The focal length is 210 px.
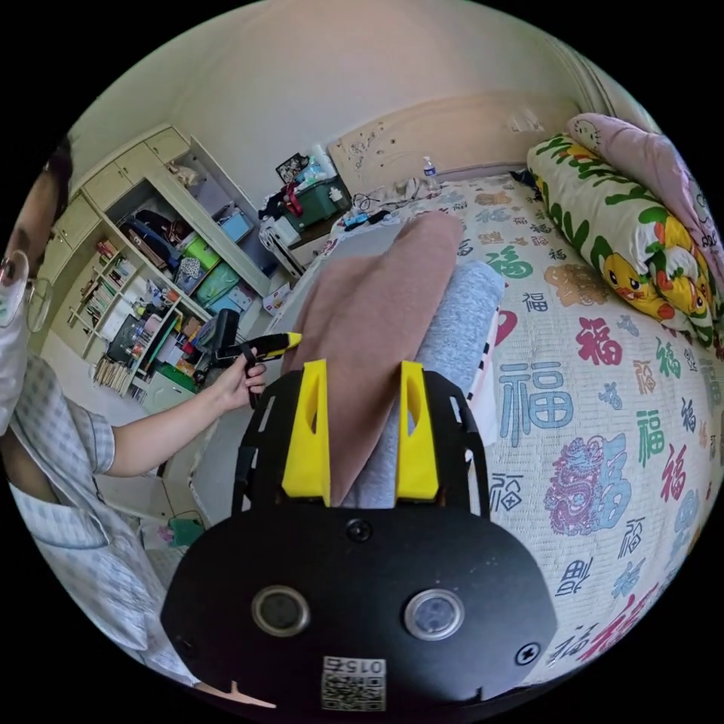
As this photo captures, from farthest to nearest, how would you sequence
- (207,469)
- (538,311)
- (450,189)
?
(450,189) > (207,469) > (538,311)

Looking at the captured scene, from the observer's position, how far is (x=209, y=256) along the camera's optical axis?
6.259ft

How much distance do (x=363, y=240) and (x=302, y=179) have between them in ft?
3.602

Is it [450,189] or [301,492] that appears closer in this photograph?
[301,492]

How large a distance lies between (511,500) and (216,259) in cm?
304.0

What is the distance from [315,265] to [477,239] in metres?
0.929

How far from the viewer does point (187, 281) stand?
1.788 m

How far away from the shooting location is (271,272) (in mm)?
2732

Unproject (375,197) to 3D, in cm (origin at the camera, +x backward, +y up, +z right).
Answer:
(-124.4, 122.0, 8.1)

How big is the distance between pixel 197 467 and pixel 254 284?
2244 millimetres

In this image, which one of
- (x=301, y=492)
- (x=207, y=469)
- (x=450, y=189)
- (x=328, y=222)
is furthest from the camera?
(x=328, y=222)

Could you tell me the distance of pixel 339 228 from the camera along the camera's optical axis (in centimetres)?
140.0

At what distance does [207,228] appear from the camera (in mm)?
1706

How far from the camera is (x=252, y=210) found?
202.6cm

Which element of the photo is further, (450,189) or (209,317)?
(209,317)

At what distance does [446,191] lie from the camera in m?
1.016

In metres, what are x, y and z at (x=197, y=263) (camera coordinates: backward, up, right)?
(-1.812, 1.178, -1.890)

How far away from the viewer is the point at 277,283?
265.1 centimetres

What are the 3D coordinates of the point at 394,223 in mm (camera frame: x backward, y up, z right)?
(-1038, 811, 174)

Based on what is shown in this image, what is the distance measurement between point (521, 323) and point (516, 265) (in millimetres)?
246

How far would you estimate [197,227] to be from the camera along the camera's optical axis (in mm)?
1591

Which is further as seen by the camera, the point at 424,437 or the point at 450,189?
the point at 450,189

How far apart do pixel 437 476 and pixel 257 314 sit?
297.2 cm
